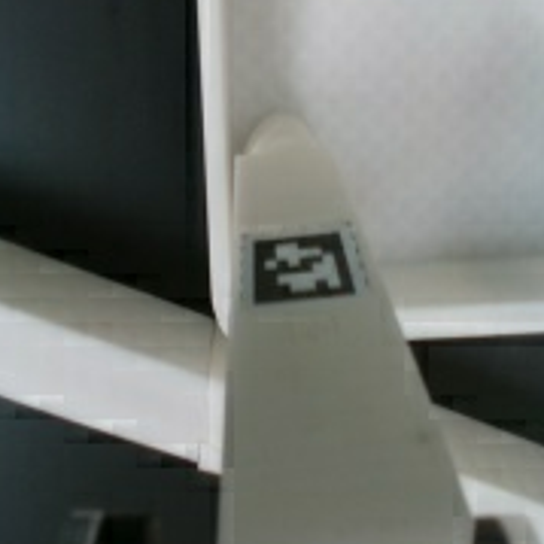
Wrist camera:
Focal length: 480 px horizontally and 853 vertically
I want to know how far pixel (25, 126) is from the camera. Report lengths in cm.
About 18.2cm
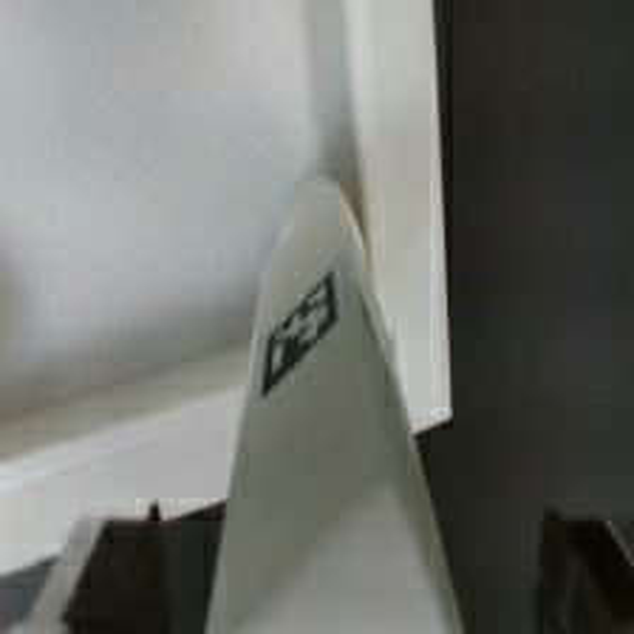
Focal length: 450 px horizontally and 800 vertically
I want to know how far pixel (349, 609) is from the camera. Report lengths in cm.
About 6.1cm
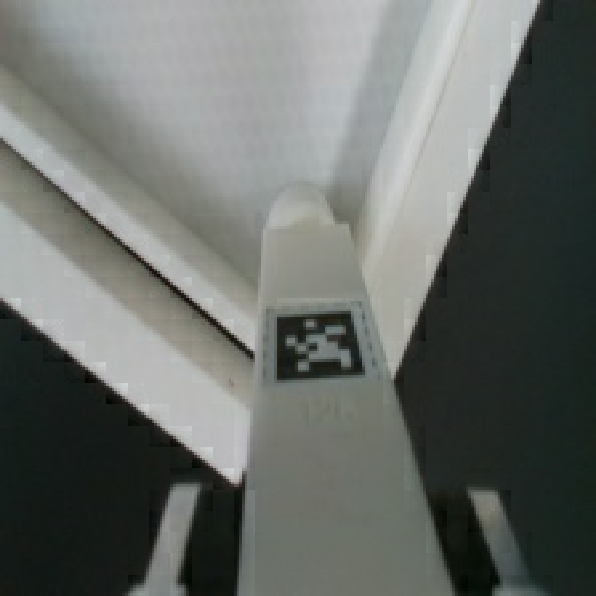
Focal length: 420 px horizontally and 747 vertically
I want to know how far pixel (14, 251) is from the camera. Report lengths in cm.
About 15.2cm
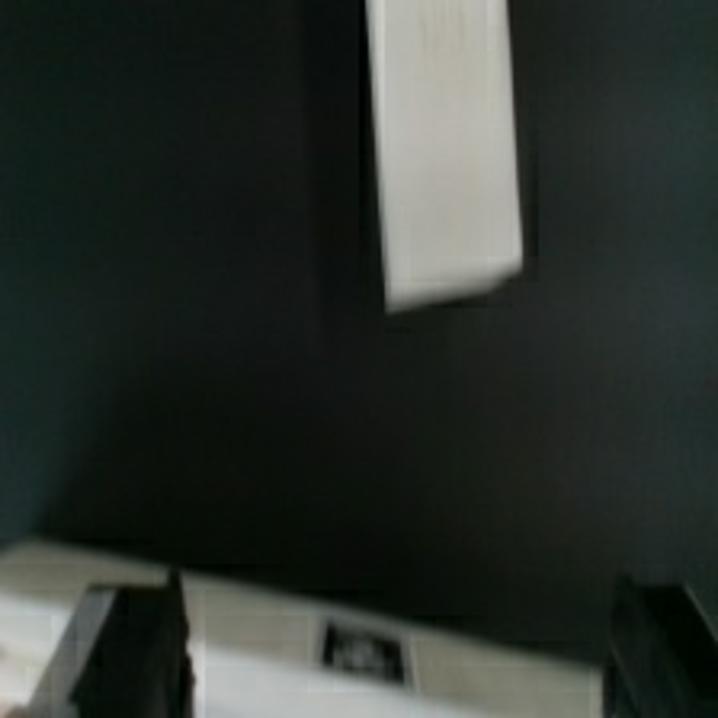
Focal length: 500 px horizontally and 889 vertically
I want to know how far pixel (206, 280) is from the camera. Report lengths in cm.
About 14.2cm
